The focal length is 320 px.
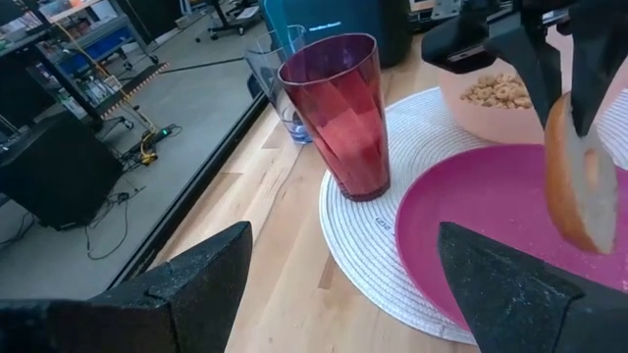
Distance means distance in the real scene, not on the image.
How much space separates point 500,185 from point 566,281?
270mm

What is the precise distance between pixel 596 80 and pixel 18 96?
3909 mm

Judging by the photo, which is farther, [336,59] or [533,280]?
[336,59]

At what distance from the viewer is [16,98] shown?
109.87 inches

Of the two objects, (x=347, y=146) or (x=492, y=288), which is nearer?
(x=492, y=288)

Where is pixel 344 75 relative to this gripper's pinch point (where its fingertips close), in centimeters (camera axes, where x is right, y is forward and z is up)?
(1.2, 14.1, 10.1)

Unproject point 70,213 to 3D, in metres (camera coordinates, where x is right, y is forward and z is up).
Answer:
(-1.607, 2.051, -0.219)

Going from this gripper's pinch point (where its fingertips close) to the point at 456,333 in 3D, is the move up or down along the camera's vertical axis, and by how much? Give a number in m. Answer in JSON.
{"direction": "down", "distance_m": 0.097}

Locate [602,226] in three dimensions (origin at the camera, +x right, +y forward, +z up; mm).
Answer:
(172, 190, -28)

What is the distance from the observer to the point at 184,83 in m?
3.501

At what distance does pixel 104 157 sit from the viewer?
234.7 cm

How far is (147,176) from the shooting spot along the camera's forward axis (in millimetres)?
2310

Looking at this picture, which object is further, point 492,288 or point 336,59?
point 336,59

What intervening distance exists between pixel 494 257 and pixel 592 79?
0.180 metres

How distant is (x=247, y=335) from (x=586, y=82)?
1.051 ft

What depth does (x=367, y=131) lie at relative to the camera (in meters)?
0.296

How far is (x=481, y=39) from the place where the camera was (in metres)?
0.247

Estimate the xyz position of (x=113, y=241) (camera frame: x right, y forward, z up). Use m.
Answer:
(-1.220, 1.891, -0.372)

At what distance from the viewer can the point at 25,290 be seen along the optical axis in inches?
71.88

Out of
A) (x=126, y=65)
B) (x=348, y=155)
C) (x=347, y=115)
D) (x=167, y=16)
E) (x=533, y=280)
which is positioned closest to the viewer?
(x=533, y=280)

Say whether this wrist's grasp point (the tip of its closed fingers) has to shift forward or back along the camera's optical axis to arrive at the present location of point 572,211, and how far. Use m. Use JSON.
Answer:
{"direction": "forward", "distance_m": 0.067}

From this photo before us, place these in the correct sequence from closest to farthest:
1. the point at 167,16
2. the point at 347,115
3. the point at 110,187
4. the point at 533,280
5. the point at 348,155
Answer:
the point at 533,280 → the point at 347,115 → the point at 348,155 → the point at 110,187 → the point at 167,16

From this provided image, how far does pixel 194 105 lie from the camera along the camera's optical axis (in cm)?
298.5

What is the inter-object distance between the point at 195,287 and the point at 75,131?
2674 mm

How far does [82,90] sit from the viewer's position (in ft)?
10.396

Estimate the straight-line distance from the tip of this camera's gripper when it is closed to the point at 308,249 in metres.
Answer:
0.236

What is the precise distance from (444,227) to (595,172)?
0.161m
